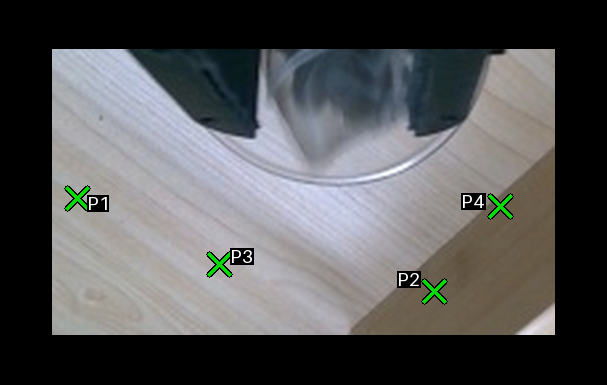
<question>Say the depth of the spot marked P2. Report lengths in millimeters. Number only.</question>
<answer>228</answer>
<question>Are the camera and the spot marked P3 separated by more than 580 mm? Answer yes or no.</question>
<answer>No.</answer>
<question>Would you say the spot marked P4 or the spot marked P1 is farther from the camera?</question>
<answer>spot marked P1</answer>
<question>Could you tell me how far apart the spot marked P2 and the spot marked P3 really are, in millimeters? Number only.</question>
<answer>97</answer>
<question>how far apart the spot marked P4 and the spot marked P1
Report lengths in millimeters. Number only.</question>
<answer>178</answer>
